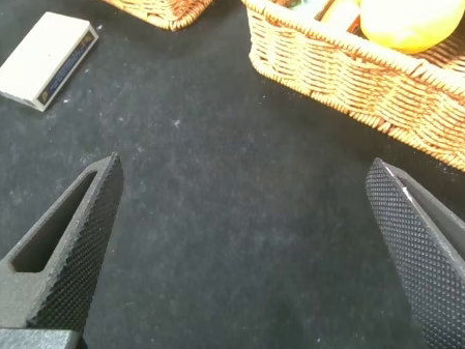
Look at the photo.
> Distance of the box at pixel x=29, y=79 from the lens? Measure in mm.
It's 303 millimetres away.
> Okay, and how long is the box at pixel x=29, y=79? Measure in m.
About 0.097 metres, I think.
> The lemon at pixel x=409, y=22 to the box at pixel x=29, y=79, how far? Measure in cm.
Somewhere around 30.9 centimetres.
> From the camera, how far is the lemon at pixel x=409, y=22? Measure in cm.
Depth: 21.7 centimetres.
